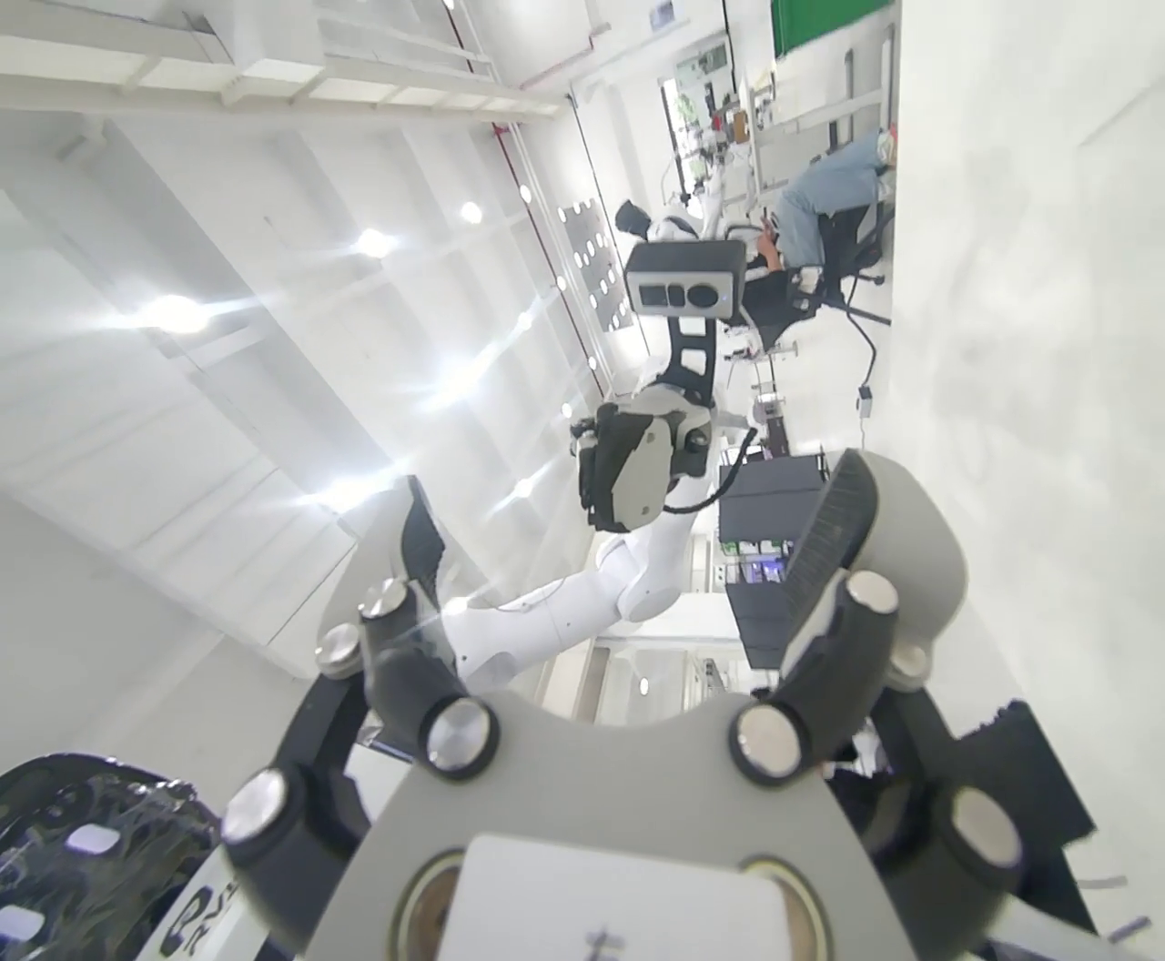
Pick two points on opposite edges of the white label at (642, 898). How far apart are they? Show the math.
True size ≈ 3.5 cm
Opposite edges: (454, 898), (782, 898)
Size in the image = 782 - 454 = 328 px
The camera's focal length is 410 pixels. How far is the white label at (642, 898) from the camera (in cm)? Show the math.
Depth = focal length * true size / size in the image = 410 * 3.5 / 328 = 4.4 cm
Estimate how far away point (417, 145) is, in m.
5.115
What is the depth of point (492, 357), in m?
5.732
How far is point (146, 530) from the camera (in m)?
3.262
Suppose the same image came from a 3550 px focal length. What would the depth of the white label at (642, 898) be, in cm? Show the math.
Depth = focal length * true size / size in the image = 3550 * 3.5 / 328 = 37.9 cm
